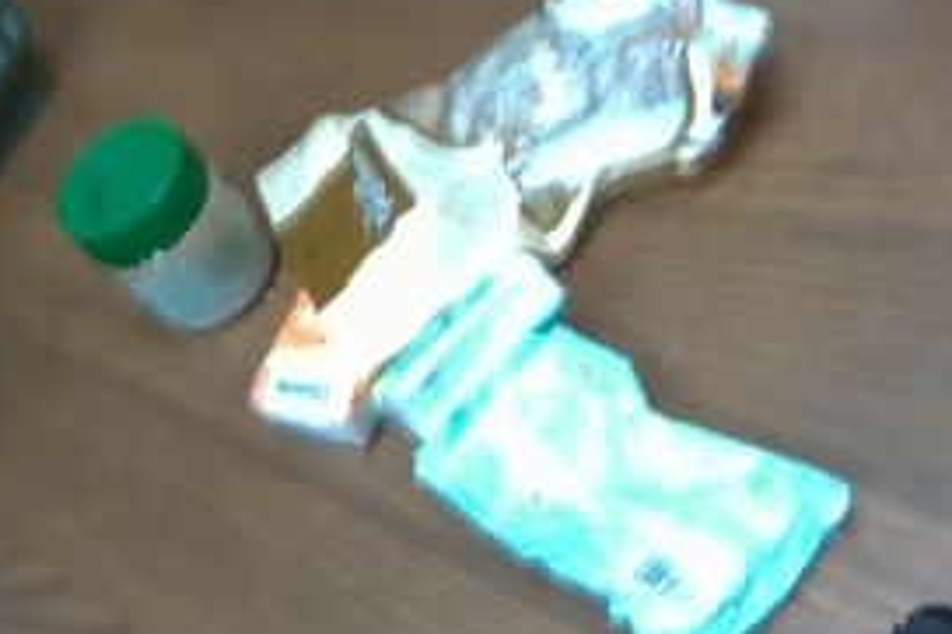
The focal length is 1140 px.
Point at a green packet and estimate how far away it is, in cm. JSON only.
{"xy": [659, 513], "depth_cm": 35.5}
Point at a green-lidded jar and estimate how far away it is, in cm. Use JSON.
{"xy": [155, 215], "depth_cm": 47.1}
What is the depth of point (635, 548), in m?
0.353
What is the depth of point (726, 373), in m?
0.402
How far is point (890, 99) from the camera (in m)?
0.434
